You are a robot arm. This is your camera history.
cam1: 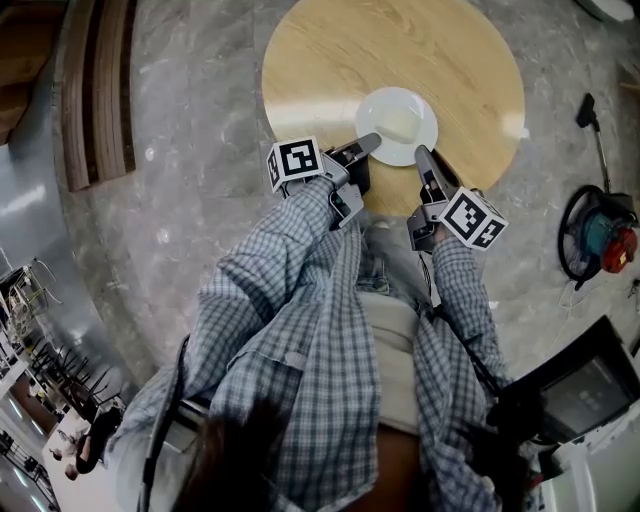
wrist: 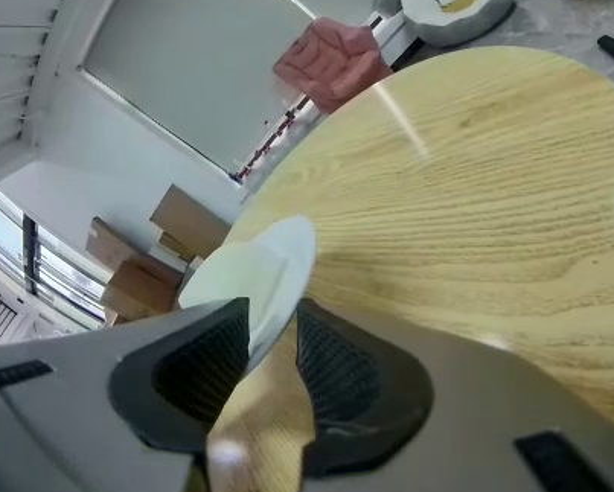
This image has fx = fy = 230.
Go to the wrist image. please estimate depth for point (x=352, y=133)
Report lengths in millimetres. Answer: 302 millimetres
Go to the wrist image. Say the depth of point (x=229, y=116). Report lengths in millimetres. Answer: 1778 millimetres
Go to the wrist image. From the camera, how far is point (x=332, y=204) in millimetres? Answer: 252 millimetres
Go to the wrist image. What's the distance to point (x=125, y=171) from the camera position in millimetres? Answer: 1812 millimetres
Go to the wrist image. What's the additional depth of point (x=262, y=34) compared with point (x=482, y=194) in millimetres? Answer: 1220 millimetres
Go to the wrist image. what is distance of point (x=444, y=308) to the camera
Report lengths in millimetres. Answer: 122 millimetres
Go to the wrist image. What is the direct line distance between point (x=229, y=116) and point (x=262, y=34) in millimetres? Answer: 792 millimetres
